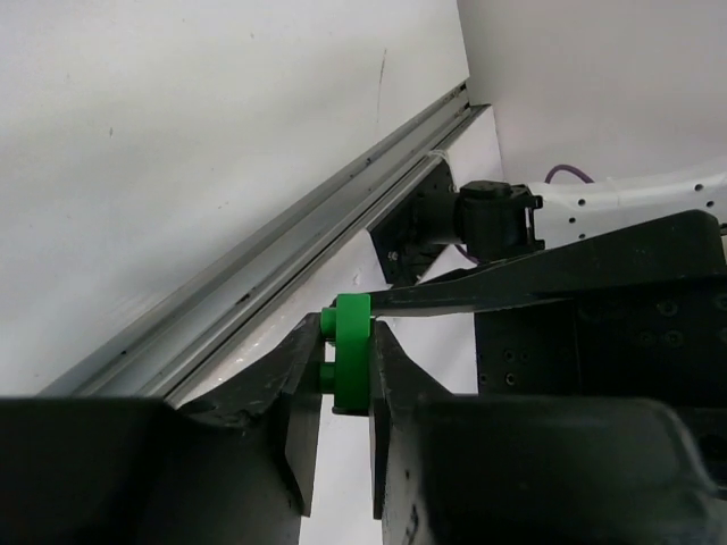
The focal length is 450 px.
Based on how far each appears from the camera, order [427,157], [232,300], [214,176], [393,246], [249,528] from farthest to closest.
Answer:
1. [427,157]
2. [393,246]
3. [232,300]
4. [214,176]
5. [249,528]

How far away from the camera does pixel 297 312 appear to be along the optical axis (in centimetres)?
40.5

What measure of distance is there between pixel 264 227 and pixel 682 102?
58.2 centimetres

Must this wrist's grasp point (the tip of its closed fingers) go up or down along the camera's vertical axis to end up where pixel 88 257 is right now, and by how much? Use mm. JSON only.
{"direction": "up", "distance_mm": 28}

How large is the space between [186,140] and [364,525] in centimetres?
46.2

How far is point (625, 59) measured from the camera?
59.5cm

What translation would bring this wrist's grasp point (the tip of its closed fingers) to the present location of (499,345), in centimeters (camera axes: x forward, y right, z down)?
(4.4, 6.5, 1.3)

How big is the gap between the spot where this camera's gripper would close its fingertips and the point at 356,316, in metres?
0.023

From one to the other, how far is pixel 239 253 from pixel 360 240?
0.147 meters

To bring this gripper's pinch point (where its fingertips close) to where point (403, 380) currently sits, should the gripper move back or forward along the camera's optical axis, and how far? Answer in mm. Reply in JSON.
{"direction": "back", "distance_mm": 60}

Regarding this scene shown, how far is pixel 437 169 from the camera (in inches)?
23.06

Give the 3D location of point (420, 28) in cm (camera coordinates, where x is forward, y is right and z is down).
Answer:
(55.7, 7.2, -31.1)

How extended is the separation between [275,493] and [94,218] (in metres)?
0.260

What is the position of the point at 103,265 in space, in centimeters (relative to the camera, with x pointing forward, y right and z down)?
(27.5, -16.1, -0.7)

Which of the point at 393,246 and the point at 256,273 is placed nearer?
the point at 256,273

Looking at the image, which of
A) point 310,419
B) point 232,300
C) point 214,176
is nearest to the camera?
point 310,419

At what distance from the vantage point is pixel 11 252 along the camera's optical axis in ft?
0.778

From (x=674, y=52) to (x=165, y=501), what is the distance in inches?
28.97

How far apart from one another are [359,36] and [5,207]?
362mm

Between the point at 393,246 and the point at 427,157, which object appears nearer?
the point at 393,246

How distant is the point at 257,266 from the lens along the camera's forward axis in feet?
1.265

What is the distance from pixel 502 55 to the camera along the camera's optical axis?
0.675 meters

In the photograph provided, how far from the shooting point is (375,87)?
1.601 ft

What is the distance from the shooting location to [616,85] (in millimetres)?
618

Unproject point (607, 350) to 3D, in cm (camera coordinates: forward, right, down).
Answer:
(15.7, 8.6, 2.6)

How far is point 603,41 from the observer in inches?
23.52

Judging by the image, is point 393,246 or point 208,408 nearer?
point 208,408
